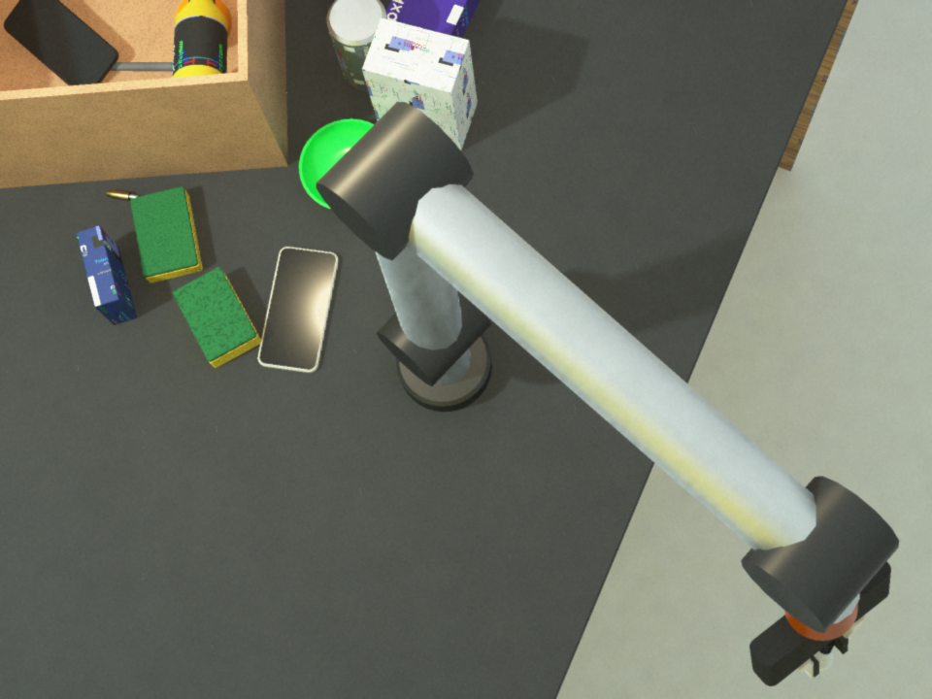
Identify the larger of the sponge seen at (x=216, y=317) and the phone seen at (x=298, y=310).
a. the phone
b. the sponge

a. the phone

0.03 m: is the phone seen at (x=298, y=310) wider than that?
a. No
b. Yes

b. Yes

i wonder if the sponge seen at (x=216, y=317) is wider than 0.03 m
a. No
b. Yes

b. Yes

